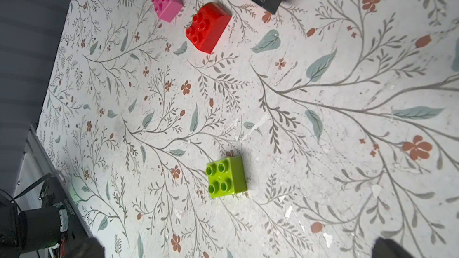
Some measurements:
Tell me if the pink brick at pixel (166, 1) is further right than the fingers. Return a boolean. false
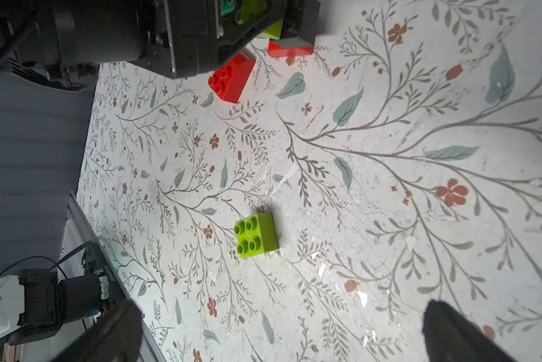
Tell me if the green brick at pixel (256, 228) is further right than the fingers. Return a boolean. false
